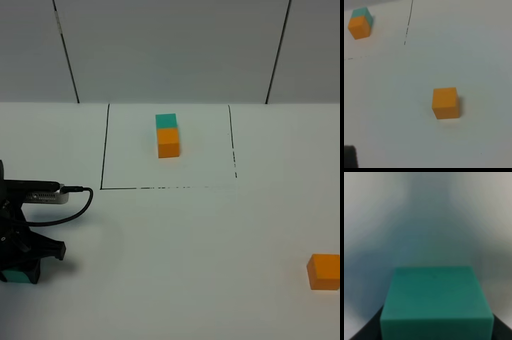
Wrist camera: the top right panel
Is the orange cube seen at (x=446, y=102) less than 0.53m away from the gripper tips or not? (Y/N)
Y.
